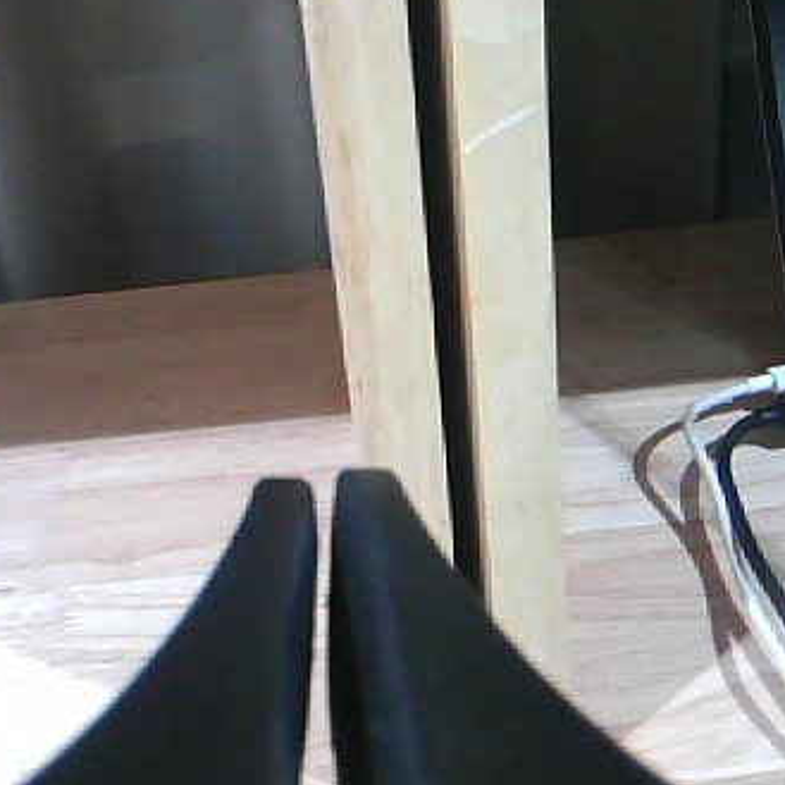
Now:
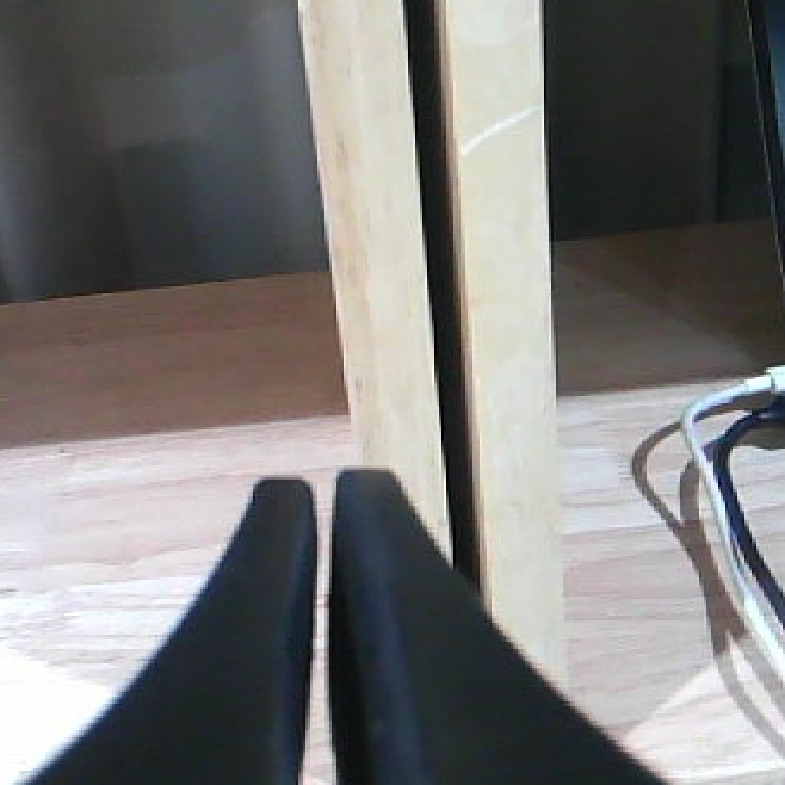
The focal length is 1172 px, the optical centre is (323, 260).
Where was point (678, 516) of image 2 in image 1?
[680, 516]
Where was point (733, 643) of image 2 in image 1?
[735, 642]
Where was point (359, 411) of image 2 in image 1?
[360, 410]
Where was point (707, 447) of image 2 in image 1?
[709, 446]
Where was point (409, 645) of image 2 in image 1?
on the gripper
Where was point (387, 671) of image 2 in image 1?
on the gripper
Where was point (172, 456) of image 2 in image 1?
[173, 456]
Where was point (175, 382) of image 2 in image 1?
[175, 382]
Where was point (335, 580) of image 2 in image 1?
on the gripper
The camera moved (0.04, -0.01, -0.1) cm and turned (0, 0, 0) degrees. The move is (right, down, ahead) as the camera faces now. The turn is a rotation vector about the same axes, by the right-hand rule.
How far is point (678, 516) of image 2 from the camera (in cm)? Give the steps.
Match in image 1: (680, 516)
Lens distortion: small
Corrected for the turn = (680, 516) rotated by (0, 0, 0) degrees = (680, 516)
Disparity in x = 680 - 678 = 2 px, too small to triangulate
Depth by eye ≈ 36.7 cm
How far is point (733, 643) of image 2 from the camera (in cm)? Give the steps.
Match in image 1: (735, 642)
Lens distortion: small
Corrected for the turn = (735, 642) rotated by (0, 0, 0) degrees = (735, 642)
Disparity in x = 735 - 733 = 2 px, too small to triangulate
Depth by eye ≈ 31.9 cm
